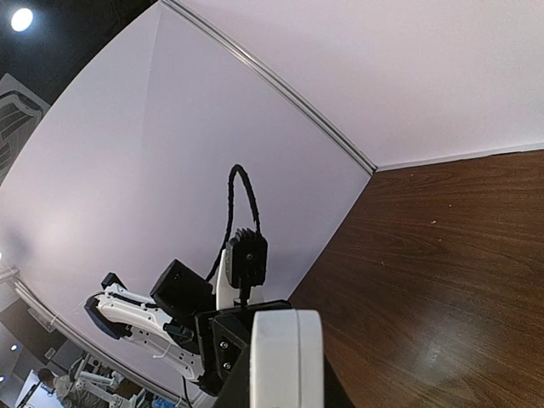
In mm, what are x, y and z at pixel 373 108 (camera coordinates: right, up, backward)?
(254, 245, -697)

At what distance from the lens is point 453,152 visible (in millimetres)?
598

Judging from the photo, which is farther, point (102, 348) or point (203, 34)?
point (203, 34)

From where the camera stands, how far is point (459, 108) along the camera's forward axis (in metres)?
0.488

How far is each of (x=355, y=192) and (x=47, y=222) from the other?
996 mm

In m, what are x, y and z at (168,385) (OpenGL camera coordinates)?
(-0.347, -0.592, -0.760)

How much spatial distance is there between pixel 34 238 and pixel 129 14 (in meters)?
2.942

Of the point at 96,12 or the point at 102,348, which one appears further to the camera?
the point at 96,12

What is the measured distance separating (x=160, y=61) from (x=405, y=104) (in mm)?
713

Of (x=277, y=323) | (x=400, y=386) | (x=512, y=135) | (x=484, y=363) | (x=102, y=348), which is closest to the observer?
(x=277, y=323)

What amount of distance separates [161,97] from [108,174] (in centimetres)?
27.5

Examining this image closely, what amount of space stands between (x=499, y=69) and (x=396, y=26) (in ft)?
0.675

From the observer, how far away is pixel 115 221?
2.411 ft

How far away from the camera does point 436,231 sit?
505 millimetres

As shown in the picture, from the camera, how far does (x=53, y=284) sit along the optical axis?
0.667 meters

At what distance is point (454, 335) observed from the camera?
331mm

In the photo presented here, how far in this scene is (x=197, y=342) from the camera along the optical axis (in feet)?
1.150

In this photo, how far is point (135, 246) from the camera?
75.1 cm

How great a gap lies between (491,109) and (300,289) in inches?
25.97

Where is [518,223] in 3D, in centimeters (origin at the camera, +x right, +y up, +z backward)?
(38.3, -3.4, -34.4)

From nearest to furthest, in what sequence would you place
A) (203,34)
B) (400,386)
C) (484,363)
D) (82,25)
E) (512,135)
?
(484,363) < (400,386) < (512,135) < (203,34) < (82,25)

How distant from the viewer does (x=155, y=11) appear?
0.757 metres

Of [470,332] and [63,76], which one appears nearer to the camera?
[470,332]
